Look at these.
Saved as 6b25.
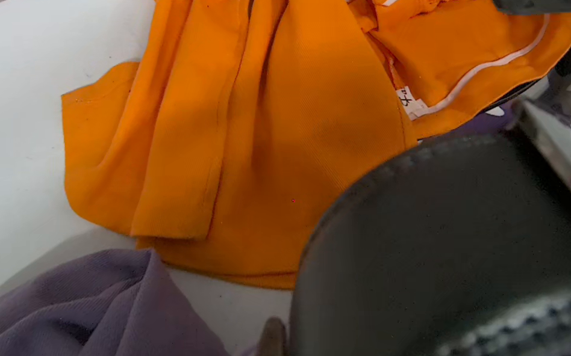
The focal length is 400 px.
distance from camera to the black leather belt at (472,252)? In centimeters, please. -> 6.0
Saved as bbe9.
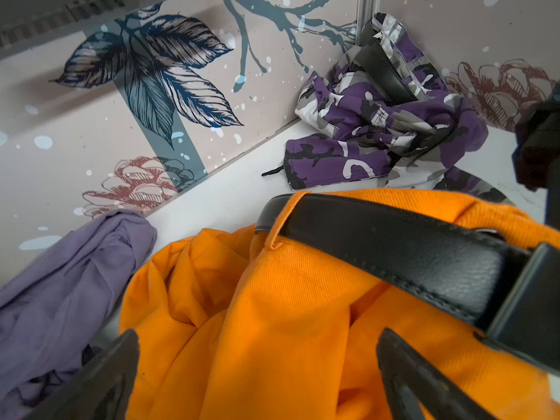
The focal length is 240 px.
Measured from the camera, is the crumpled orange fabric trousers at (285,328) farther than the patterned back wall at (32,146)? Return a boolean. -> false
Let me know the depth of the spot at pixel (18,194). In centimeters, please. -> 37.8
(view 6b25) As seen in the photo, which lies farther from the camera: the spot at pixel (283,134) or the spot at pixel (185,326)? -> spot at pixel (283,134)
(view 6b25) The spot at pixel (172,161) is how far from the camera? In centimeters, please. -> 29.7
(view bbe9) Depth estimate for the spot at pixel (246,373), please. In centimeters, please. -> 14.9
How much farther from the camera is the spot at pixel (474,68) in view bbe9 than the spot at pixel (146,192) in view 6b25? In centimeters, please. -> 27.3
